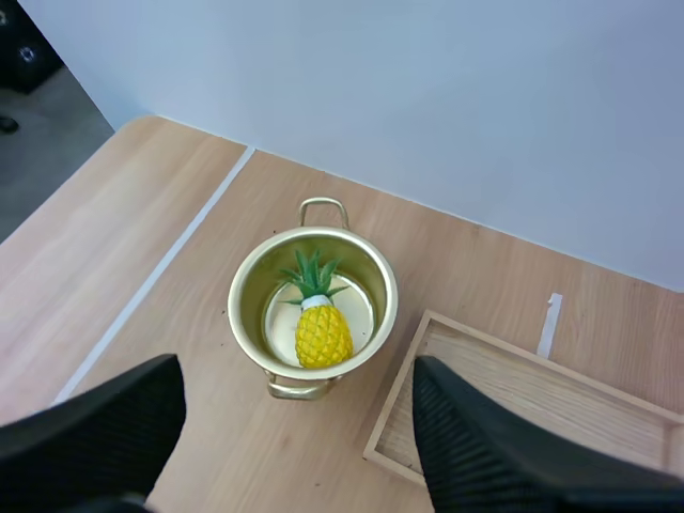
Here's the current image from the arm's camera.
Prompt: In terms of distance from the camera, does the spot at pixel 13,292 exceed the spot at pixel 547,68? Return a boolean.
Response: true

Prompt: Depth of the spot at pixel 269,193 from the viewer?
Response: Approximately 56.9 cm.

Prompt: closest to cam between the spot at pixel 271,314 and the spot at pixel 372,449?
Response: Should be the spot at pixel 372,449.

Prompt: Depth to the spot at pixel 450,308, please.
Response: Somewhere near 47.3 cm.

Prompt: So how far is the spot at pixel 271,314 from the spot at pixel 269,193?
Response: ~18.5 cm

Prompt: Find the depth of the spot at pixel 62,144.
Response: It's about 165.3 cm away.

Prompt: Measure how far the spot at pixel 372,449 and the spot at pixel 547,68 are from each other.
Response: Approximately 36.0 cm.

